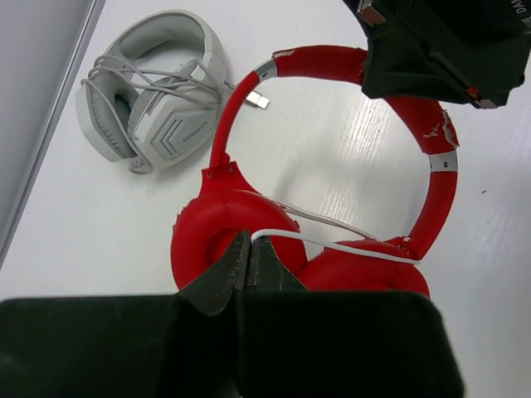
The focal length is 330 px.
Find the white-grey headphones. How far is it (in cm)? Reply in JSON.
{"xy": [153, 128], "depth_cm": 35.6}
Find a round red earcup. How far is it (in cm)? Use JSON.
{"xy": [336, 269], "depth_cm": 19.1}
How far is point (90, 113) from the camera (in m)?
0.365
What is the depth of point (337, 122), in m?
0.396
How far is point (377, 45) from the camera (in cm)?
16.6
